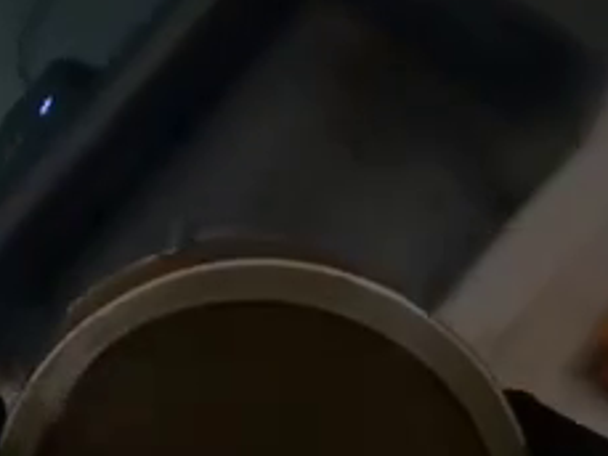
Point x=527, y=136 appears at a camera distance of 36.4cm.
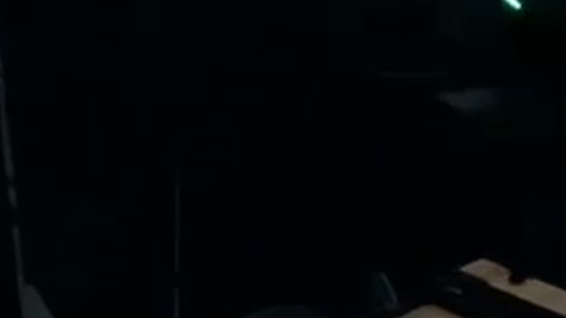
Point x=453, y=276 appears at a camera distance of 92.0cm.
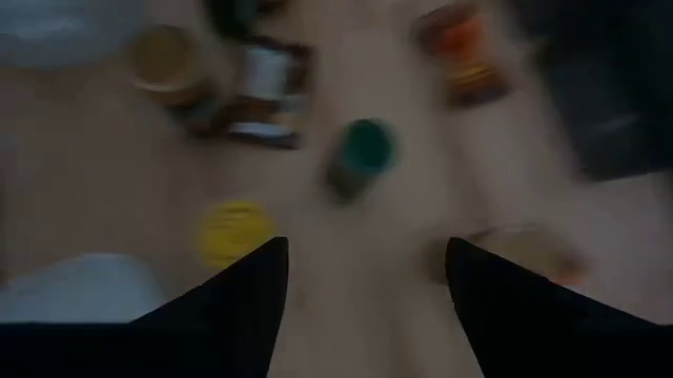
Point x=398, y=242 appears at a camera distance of 35.0cm.
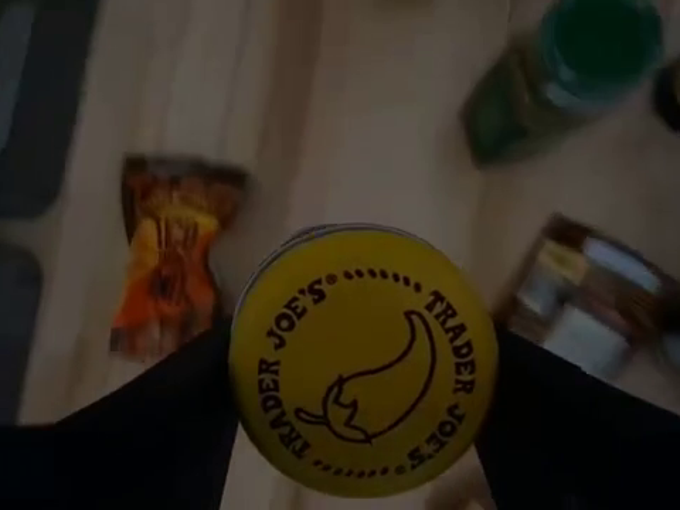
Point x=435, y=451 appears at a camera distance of 8.0cm.
